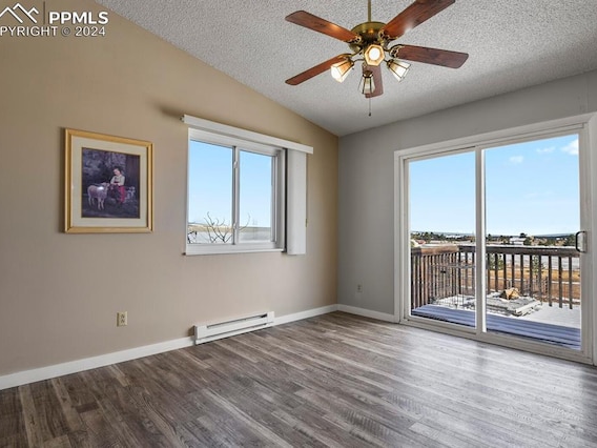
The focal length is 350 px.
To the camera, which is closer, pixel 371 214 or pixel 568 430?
pixel 568 430

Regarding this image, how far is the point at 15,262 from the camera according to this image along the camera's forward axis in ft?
9.14

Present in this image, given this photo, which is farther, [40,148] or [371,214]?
[371,214]

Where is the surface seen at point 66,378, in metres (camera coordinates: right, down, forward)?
(-1.84, 1.23, 2.90)

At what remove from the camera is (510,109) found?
11.5 ft

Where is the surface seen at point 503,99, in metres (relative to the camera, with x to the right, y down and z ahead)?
(2.12, -1.28, 3.55)

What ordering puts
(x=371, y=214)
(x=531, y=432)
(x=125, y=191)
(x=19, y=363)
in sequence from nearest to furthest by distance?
1. (x=531, y=432)
2. (x=19, y=363)
3. (x=125, y=191)
4. (x=371, y=214)

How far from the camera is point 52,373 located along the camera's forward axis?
114 inches

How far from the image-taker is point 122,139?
3.28 meters

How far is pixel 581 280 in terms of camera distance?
10.2ft

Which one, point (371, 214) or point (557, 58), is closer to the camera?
point (557, 58)

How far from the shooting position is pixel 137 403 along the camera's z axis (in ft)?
8.06

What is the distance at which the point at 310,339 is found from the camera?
3828mm

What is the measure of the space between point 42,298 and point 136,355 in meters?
0.93

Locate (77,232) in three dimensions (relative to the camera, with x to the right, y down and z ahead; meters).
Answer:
(-1.85, 0.08, 3.04)

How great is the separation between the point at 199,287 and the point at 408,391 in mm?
2281

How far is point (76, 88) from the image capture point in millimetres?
3056

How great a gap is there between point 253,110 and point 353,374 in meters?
3.09

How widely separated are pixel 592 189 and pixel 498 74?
4.35ft

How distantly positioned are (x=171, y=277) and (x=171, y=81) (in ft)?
6.42

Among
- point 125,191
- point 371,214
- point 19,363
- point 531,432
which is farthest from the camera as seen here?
point 371,214

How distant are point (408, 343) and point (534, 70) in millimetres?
2858

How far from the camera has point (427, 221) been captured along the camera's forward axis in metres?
4.30
